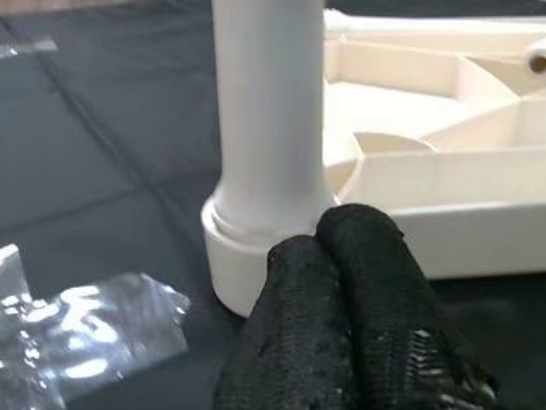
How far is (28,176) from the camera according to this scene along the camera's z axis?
30.9cm

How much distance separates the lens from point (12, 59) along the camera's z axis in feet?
1.653

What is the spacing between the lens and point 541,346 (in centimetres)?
19.1

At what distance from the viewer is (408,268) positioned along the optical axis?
7.4cm

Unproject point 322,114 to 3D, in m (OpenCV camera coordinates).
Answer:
(0.016, -0.030, 0.178)

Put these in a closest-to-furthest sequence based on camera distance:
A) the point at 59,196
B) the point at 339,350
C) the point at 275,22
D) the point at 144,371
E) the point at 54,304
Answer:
the point at 339,350 < the point at 275,22 < the point at 144,371 < the point at 54,304 < the point at 59,196

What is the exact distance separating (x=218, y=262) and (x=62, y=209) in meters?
0.119

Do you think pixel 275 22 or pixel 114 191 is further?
pixel 114 191

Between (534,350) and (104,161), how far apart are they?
246 mm

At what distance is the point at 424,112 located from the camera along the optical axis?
365 millimetres

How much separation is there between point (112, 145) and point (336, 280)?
0.293 metres

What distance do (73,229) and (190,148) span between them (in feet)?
0.325

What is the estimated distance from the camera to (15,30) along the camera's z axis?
60.7cm

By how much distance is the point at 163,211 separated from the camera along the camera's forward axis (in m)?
0.275

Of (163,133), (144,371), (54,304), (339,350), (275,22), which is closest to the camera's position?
(339,350)

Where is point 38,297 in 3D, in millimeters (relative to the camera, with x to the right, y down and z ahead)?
(-93, 37, 219)

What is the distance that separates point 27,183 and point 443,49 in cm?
29.6

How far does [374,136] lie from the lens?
224 mm

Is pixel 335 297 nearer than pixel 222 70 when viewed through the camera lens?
Yes

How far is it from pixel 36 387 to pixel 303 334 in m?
0.150

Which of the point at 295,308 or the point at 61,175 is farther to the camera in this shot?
the point at 61,175

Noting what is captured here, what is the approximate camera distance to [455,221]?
0.204 m

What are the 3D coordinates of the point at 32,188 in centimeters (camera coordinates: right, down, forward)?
(-12.8, -0.9, 29.7)
